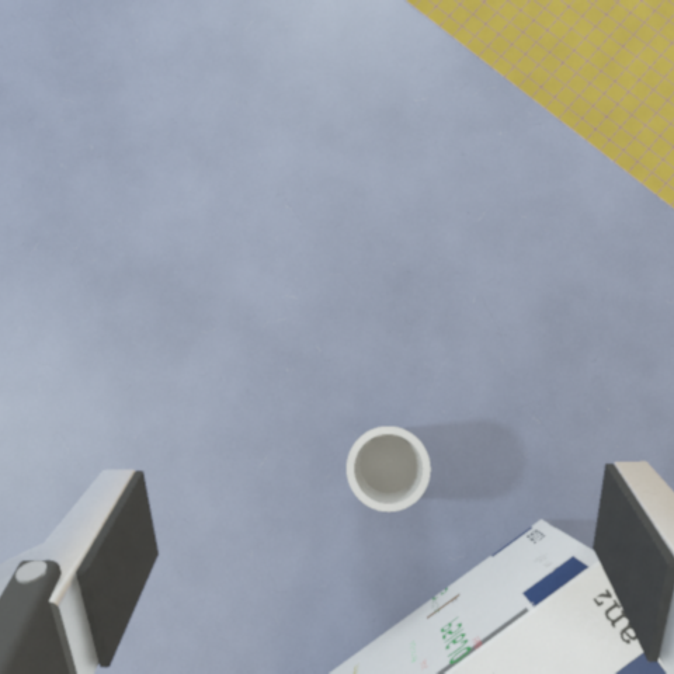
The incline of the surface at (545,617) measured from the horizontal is 0 deg.
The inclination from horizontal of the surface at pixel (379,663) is 90 deg.
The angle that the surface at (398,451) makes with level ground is 0 deg.
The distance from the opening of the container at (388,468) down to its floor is 2.9 centimeters.
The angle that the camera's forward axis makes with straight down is 9 deg.
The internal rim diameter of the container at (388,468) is 2.7 centimeters.
